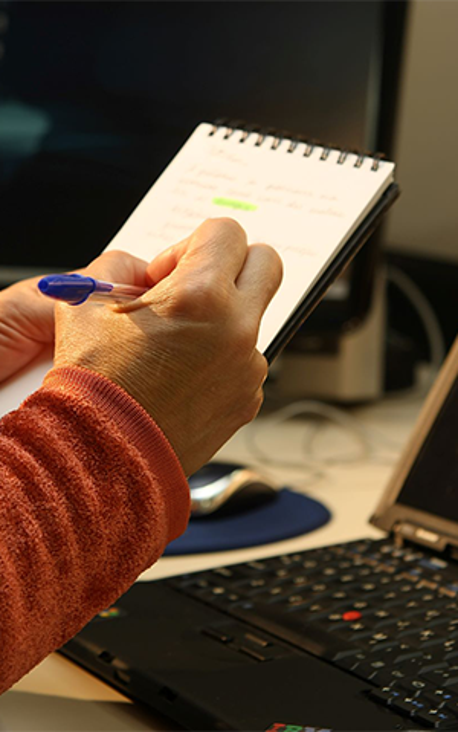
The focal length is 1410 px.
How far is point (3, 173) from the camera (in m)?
0.996
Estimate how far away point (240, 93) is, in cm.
107.4
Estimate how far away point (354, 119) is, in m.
1.126
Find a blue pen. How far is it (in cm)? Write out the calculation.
Location: (87, 289)
Edges: (38, 286), (142, 294)
Size in the image = sqrt((142 - 38)**2 + (294 - 286)**2) = 104 px
Actual size ~ 4.6 cm
Distance = focal length * actual size / size in the image = 1410 * 4.6 / 104 = 62.4 cm
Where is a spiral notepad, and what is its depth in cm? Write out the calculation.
Location: (267, 210)
Edges: (148, 194), (374, 222)
Size in the image = sqrt((374 - 148)**2 + (222 - 194)**2) = 228 px
Actual size ~ 12.3 cm
Distance = focal length * actual size / size in the image = 1410 * 12.3 / 228 = 76.1 cm
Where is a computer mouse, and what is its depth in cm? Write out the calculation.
Location: (228, 489)
Edges: (191, 491), (278, 486)
Size in the image = sqrt((278 - 191)**2 + (491 - 486)**2) = 87 px
Actual size ~ 6.0 cm
Distance = focal length * actual size / size in the image = 1410 * 6.0 / 87 = 97.2 cm
